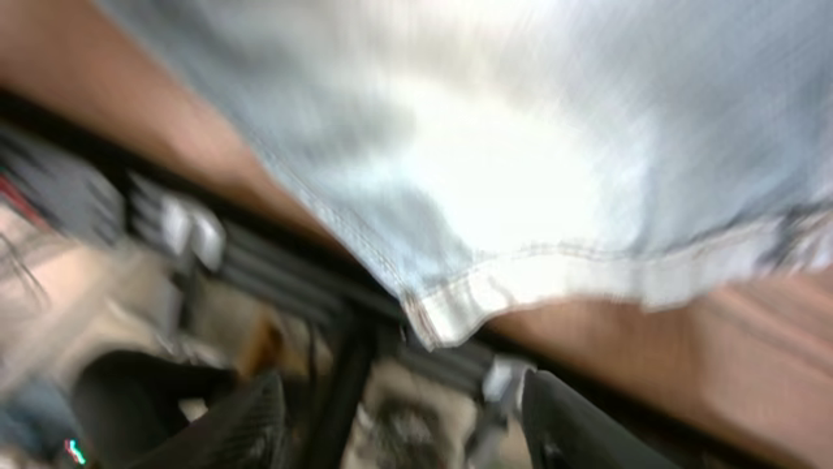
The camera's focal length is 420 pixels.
Input: From the fingertips, how would one move along the gripper's axes to arrive at the denim at (544, 150) in metres? Round it. Digits only. Use signs: + is right and up and forward.
Output: [+0.05, +0.03, +0.10]
